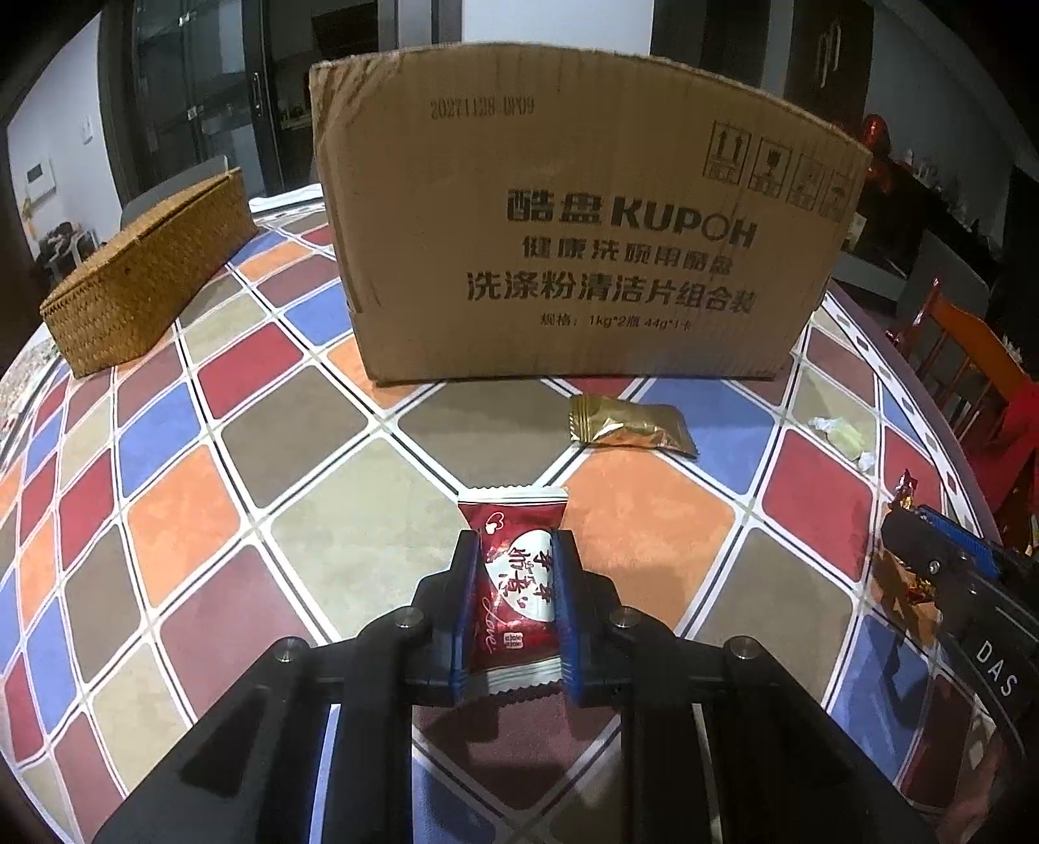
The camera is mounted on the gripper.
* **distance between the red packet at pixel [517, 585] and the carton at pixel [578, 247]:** 118 millimeters
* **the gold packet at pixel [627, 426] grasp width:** 19 millimeters
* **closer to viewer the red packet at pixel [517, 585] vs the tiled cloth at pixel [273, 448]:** The red packet
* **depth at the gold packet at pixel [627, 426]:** 163 millimeters
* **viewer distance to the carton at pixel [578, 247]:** 135 millimeters
